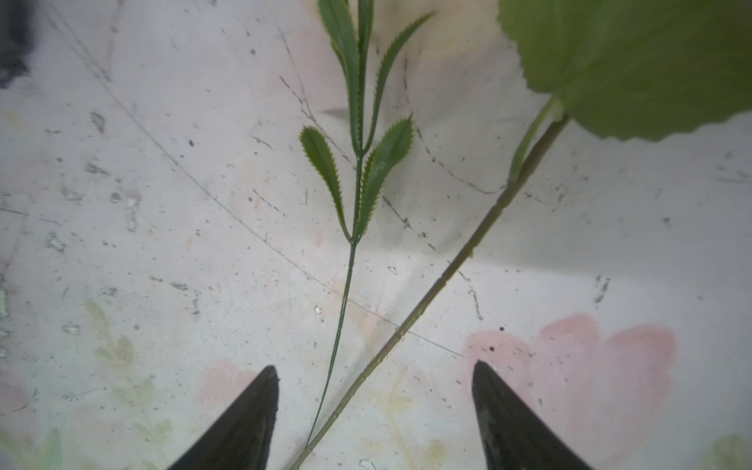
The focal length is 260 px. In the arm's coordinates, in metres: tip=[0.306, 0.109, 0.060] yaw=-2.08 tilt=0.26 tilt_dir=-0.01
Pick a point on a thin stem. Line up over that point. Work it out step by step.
Thin stem: at (432, 292)
Going straight down, the gripper lands at: (386, 304)
Offset right in the image ≈ 0.024 m
Offset up in the image ≈ 0.009 m
Image right, in the arm's axes = (cos(yaw), sin(yaw)) = (cos(-2.08), sin(-2.08)) = (-0.487, -0.873)
Image up, in the arm's axes = (-sin(yaw), cos(yaw)) = (0.873, -0.487)
Move = offset right · image right + offset up · image up = 0.024 · (-0.487, -0.873) + 0.009 · (0.873, -0.487) = (-0.004, -0.025) m
Target = tip + move = (0.306, 0.109) + (-0.004, -0.025) = (0.302, 0.084) m
Distance to move = √((-0.004)² + (-0.025)²) = 0.025 m
Lined up before the move (within 0.02 m)? 0.025 ≥ 0.02, so no
